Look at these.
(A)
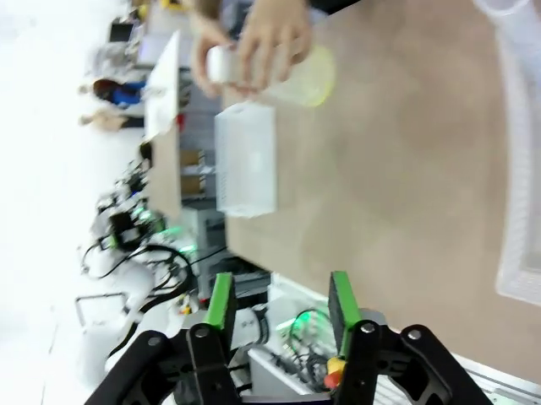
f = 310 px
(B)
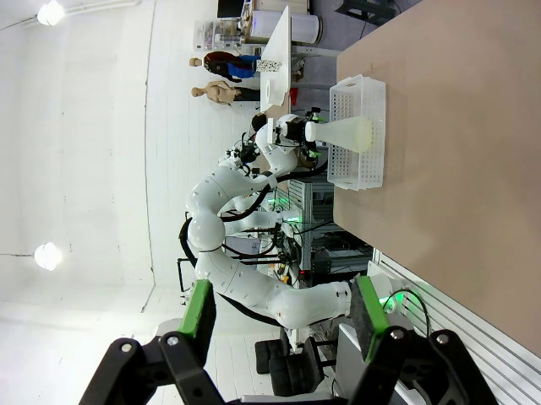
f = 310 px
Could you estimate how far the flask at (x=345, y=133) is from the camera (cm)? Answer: ~79 cm
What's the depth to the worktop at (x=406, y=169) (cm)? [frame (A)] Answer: ~44 cm
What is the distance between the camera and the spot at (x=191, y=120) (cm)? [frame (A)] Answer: ~352 cm
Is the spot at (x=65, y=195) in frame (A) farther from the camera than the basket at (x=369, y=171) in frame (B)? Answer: yes
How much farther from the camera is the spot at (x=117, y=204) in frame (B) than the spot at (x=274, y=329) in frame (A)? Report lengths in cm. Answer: 376 cm
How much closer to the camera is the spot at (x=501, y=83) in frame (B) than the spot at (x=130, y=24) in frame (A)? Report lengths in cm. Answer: 300 cm
